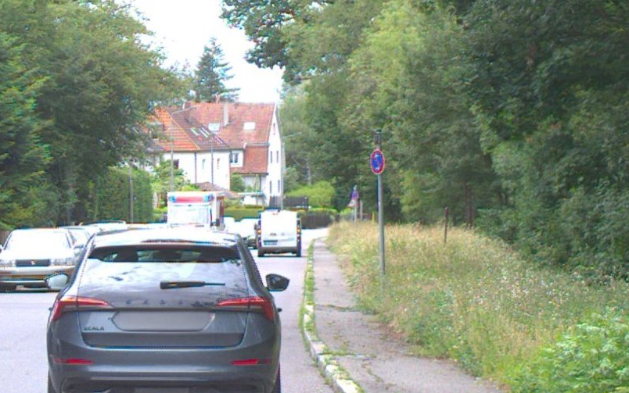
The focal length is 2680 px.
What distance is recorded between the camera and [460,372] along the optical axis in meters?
26.0

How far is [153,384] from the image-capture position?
18.4m

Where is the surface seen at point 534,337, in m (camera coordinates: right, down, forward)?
(2.00, 1.27, 24.54)

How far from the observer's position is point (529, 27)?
3443 cm

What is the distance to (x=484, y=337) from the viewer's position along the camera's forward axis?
26931mm

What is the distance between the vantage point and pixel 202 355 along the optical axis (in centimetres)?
1852

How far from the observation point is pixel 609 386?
55.8 ft

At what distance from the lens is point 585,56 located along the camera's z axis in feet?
132

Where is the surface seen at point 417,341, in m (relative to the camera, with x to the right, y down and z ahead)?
(1.25, 1.74, 32.63)

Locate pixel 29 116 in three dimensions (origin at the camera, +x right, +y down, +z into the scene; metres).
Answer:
(-7.73, -2.15, 72.52)

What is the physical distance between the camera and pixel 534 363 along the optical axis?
953 inches

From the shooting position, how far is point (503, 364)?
2568 cm
